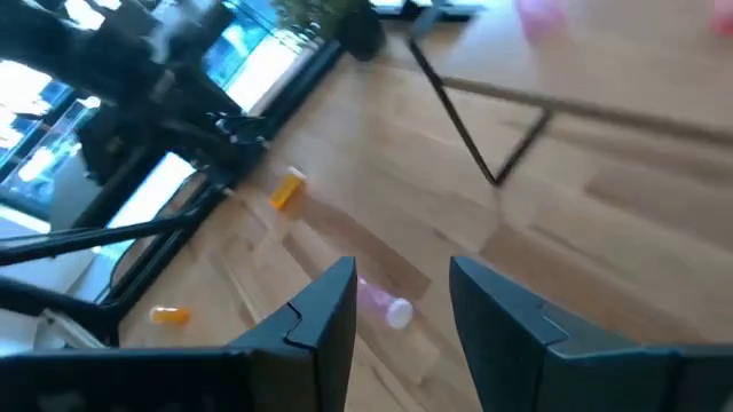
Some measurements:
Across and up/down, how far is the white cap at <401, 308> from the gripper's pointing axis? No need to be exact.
It's 0.01 m to the right and 0.16 m down in the gripper's frame.
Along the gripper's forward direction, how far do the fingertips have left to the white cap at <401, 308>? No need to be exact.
0.20 m in the pointing direction.
